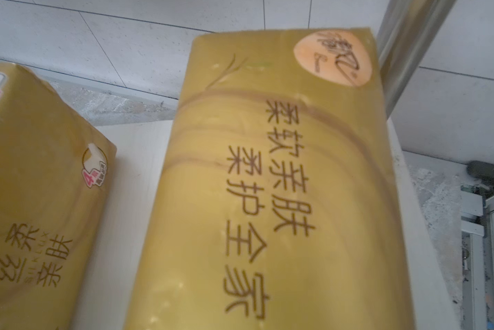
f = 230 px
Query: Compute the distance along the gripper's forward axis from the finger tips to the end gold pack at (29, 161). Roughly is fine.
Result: 37 millimeters
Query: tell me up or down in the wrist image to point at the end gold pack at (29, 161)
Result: up
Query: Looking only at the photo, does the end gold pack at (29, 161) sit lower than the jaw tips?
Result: no
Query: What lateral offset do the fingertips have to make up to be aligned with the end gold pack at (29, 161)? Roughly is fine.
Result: left: 110 millimeters
